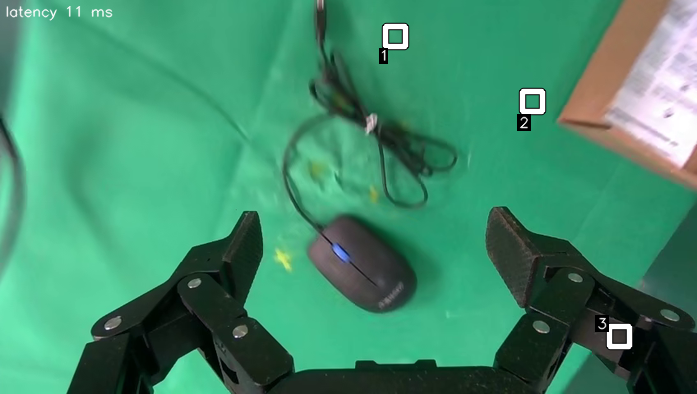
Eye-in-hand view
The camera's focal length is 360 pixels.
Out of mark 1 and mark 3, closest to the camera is mark 3.
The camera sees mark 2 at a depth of 326 mm.
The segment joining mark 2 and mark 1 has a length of 141 mm.
